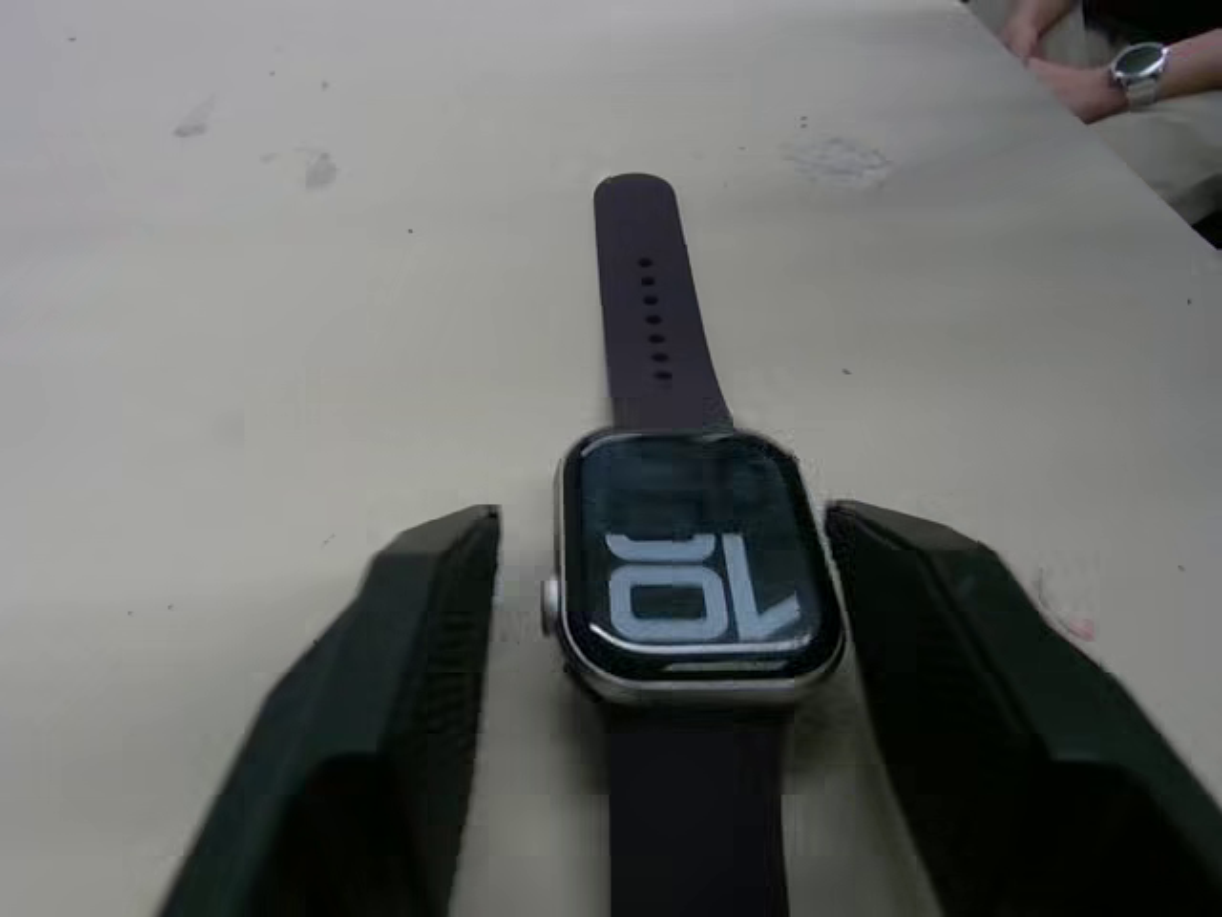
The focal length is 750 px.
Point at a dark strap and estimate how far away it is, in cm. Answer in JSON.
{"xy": [659, 367], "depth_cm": 13.2}
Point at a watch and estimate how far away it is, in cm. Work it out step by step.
Location: (694, 610)
Edges: (545, 583), (814, 519)
Size in pixels = sqrt((814 - 545)**2 + (583 - 519)**2) = 277 px
True size ~ 3.5 cm
Depth = focal length * true size / size in pixels = 750 * 3.5 / 277 = 9.5 cm
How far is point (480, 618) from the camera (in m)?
0.09
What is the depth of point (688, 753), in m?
0.08
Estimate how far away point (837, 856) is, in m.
0.09
